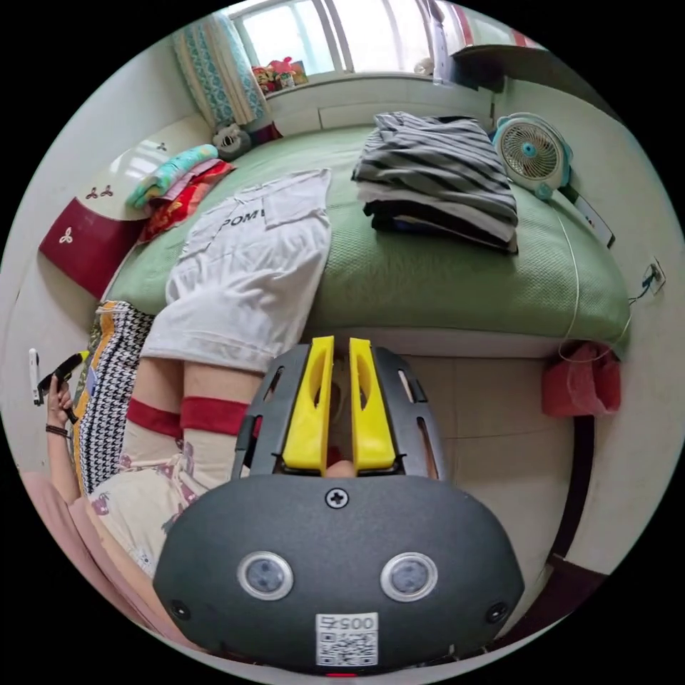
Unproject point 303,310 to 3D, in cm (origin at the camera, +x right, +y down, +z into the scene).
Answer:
(-7.5, -7.0, 35.6)

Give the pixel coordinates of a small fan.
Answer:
(532,153)

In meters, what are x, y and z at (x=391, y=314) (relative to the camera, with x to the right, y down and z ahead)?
(0.085, -0.062, 0.354)

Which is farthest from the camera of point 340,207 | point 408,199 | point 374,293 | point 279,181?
point 279,181

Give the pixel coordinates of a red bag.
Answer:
(580, 383)

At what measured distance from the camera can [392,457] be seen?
61mm

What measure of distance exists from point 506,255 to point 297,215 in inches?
18.49

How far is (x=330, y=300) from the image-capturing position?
0.362 metres

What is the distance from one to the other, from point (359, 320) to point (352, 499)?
34.9 centimetres

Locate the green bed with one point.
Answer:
(428,279)

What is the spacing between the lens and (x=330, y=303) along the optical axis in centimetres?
36.6

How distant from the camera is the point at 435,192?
0.211 metres

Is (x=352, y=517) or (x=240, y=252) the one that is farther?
(x=240, y=252)

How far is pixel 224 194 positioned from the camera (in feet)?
2.060

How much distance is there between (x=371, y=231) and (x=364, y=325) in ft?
0.604

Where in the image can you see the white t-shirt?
(251,270)

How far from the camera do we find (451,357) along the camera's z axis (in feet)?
2.264

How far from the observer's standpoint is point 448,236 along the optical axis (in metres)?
0.294

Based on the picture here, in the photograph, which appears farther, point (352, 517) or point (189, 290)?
point (189, 290)

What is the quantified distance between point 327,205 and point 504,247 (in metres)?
0.403

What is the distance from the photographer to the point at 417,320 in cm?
35.3
